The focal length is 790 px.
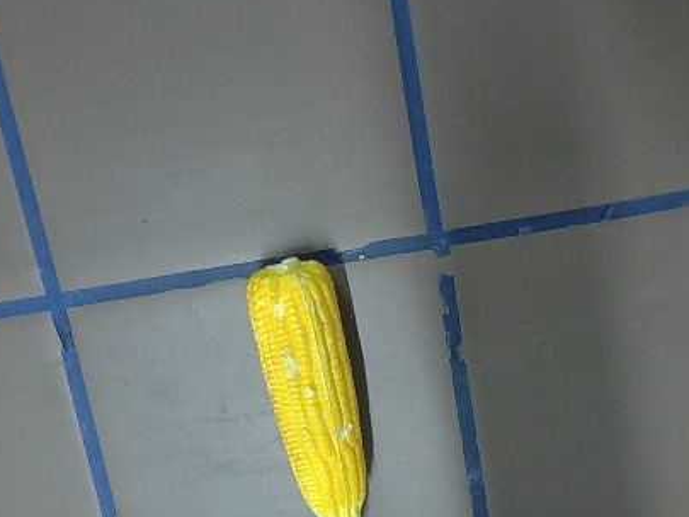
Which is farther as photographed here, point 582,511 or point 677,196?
point 582,511

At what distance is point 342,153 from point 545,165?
0.396ft

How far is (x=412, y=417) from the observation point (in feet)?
1.635

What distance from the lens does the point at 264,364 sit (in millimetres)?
461

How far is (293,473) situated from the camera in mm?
508

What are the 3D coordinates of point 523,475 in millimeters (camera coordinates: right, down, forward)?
(116, 140, 498)

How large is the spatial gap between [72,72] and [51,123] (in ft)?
0.106

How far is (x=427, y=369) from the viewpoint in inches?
19.40

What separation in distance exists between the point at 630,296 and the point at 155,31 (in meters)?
0.323

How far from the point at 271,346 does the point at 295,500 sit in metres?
0.124

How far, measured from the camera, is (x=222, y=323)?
1.626 ft

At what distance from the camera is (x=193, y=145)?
0.478 m

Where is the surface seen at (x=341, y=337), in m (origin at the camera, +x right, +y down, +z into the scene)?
(-0.002, 0.047, 0.464)

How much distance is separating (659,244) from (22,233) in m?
0.386

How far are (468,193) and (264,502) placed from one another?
239mm

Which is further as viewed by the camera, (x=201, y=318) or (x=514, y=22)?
(x=201, y=318)

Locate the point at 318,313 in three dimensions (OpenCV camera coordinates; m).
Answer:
(-0.015, 0.032, 0.452)

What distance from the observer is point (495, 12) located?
45.7 centimetres

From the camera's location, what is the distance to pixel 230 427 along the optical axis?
506mm

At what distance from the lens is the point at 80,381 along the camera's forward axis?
50.4 cm

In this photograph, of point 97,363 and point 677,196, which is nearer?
point 677,196
